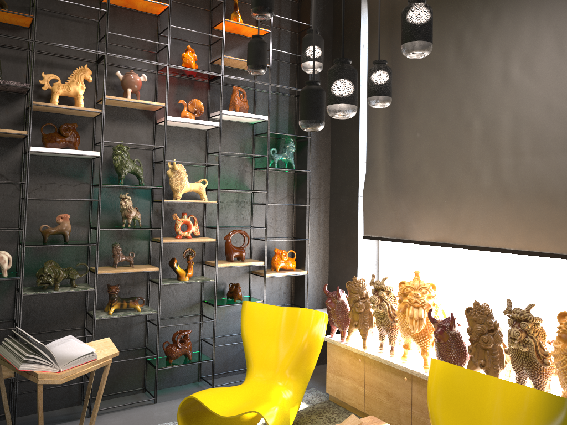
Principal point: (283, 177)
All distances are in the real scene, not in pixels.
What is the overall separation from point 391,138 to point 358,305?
1.53m

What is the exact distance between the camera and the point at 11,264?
11.9 feet

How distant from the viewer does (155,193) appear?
4.24 m

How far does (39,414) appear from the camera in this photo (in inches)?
114

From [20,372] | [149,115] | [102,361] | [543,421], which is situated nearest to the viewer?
[543,421]

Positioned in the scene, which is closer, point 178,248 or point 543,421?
point 543,421

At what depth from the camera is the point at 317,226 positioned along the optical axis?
4975 millimetres

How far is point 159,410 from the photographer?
3.77 m

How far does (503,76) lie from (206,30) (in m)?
2.60

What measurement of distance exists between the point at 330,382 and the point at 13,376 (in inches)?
92.3

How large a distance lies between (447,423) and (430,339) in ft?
3.50

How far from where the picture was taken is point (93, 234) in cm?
394

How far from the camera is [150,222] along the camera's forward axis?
13.8 feet

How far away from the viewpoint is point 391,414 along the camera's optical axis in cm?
343

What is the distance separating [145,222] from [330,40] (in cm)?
266

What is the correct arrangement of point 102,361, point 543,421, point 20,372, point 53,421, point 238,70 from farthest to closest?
point 238,70 → point 53,421 → point 102,361 → point 20,372 → point 543,421

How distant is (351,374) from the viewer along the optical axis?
3783mm

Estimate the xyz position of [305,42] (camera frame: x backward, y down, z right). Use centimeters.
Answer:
(-268, -74, 12)

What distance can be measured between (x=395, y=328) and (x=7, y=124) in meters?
3.21

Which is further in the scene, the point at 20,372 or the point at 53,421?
the point at 53,421

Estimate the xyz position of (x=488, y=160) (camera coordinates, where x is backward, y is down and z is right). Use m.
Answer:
(-3.58, -0.12, 1.50)

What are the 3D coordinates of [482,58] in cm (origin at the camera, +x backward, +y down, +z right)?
(-367, -89, 149)
